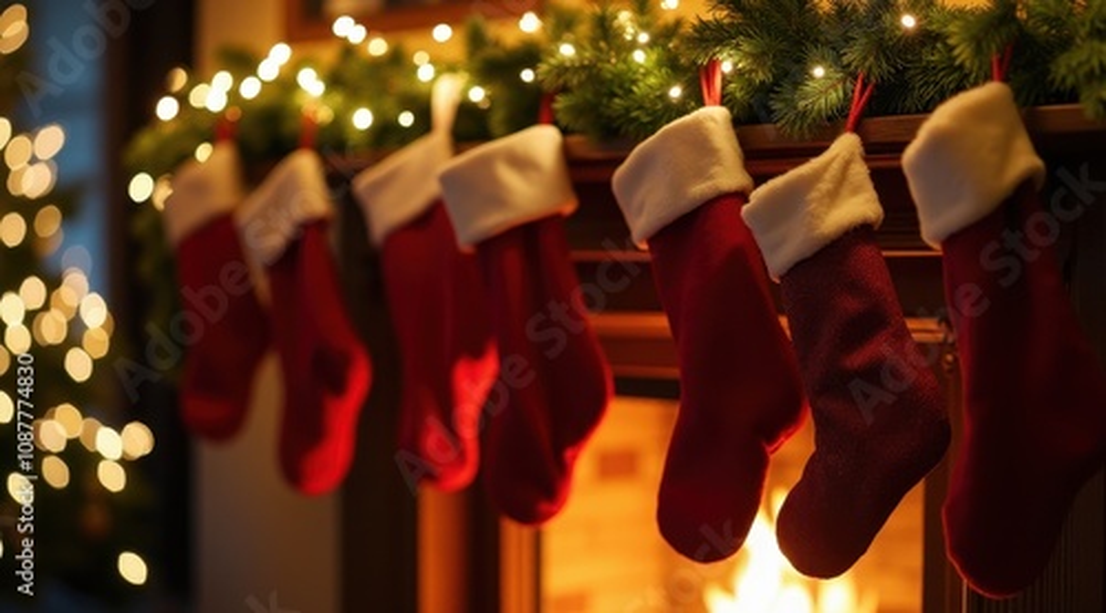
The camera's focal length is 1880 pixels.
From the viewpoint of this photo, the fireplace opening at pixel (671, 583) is 2.41 m away.
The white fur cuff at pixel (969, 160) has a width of 0.16 m.
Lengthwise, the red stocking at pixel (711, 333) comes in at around 0.44 m.
